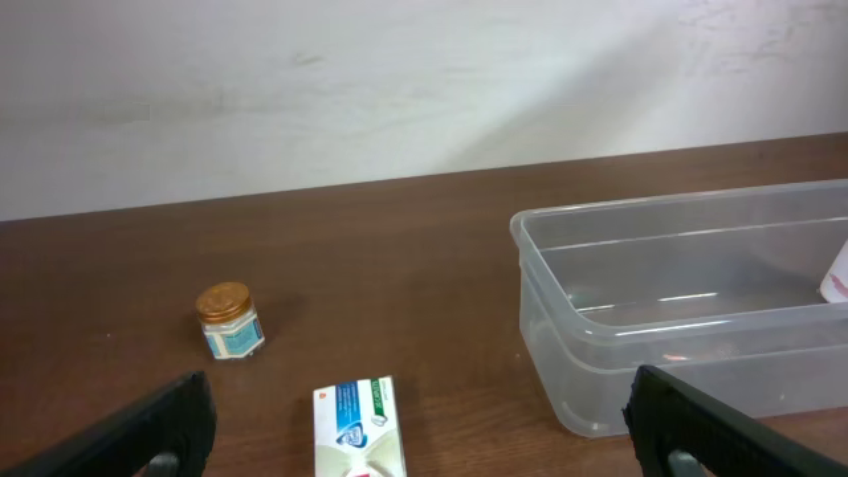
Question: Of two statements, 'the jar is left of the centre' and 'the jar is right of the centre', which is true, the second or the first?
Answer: the first

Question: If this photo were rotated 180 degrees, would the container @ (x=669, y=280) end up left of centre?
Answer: yes

